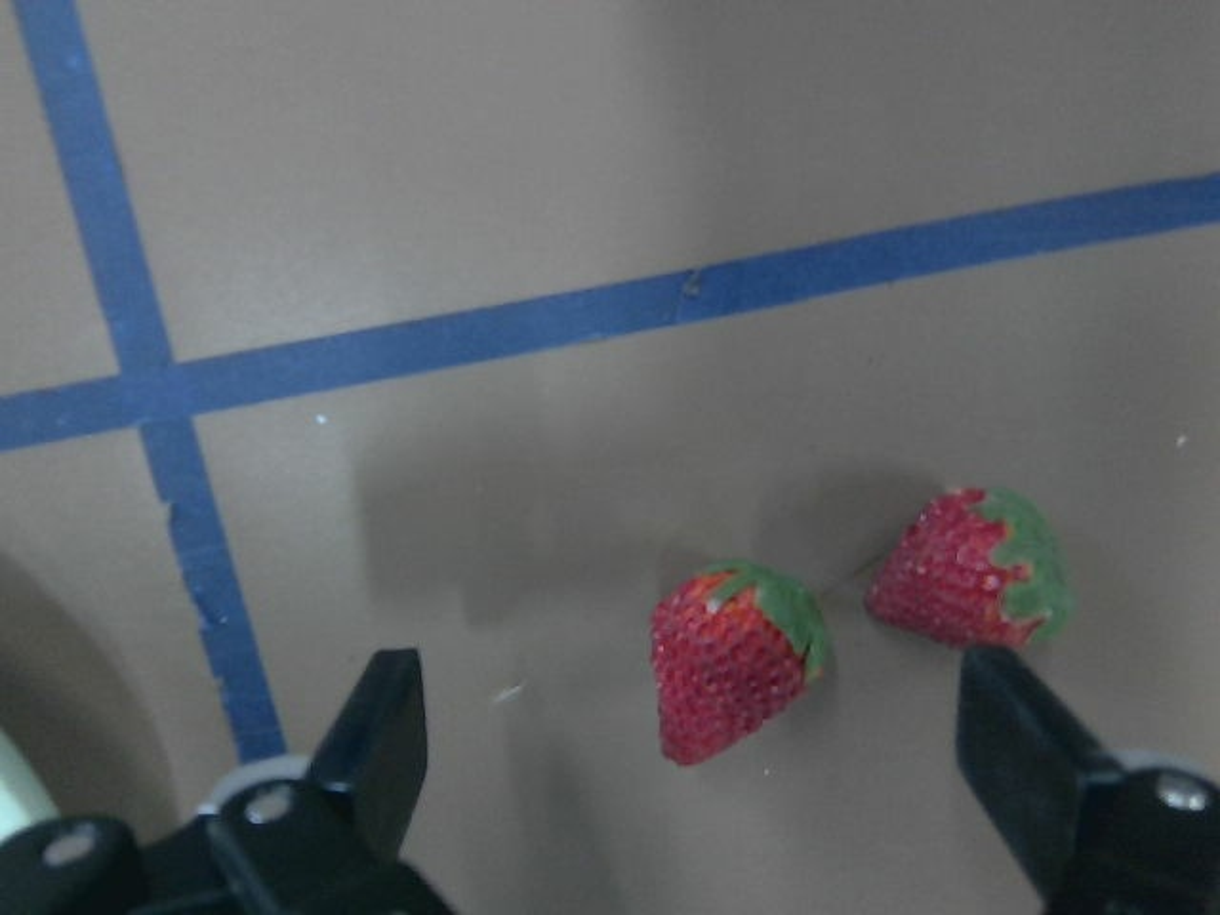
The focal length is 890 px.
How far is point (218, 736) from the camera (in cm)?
18.0
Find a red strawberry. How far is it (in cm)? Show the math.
Pixel: (738, 633)
Edge pixels: (660, 704), (803, 590)
Size in the image = sqrt((803 - 660)^2 + (704 - 590)^2) = 183 px
Physical size ≈ 3.6 cm
Depth = focal length * physical size / size in the image = 890 * 3.6 / 183 = 17.5 cm
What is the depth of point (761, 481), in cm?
18.0
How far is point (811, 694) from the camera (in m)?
0.19
